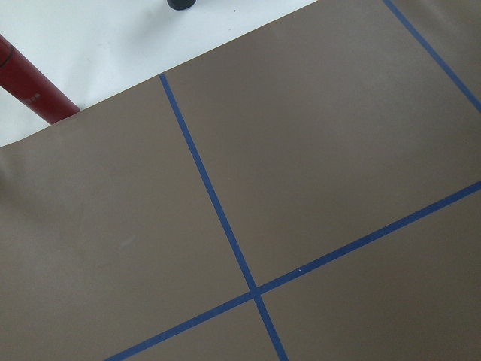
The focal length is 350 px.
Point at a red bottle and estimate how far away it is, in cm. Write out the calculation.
Location: (30, 86)
Endpoints: (16, 97), (40, 72)
Apparent size = √((40 - 16)² + (97 - 72)²) = 35 px
Real size ≈ 5.5 cm
Distance from the camera = focal length × real size / apparent size = 350 × 5.5 / 35 = 55.0 cm
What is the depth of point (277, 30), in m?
0.60
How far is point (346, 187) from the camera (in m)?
0.49
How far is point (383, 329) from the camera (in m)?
0.42
